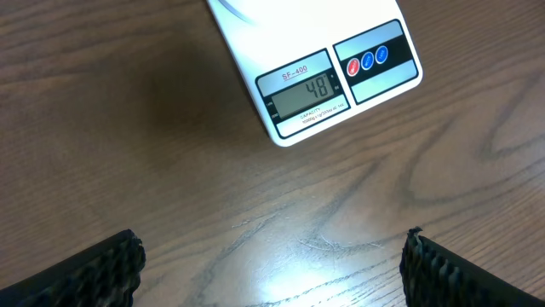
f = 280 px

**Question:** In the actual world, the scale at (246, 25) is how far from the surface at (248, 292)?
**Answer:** 22 cm

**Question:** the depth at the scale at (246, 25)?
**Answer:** 22 cm

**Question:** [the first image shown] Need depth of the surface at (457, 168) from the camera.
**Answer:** 26 cm

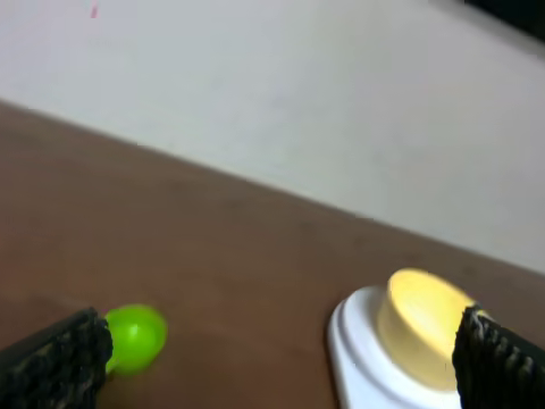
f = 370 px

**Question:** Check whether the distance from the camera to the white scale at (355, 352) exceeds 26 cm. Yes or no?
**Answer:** yes

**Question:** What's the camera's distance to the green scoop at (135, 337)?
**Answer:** 29 cm

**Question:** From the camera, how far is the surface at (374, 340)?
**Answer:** 34 cm

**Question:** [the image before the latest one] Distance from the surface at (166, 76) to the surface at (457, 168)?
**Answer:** 28 cm

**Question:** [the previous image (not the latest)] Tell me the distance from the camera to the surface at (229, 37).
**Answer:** 22 cm

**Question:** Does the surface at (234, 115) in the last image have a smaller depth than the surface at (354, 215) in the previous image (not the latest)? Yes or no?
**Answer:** no

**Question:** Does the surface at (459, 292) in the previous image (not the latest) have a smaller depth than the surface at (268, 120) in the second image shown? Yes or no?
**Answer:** yes

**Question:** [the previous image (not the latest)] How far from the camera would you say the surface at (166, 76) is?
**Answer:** 24 cm

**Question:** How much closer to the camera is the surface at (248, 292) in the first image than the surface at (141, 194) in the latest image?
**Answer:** 24 cm

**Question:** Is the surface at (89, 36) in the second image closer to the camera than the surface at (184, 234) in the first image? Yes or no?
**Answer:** no

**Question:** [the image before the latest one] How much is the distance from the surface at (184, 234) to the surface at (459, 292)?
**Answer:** 20 cm

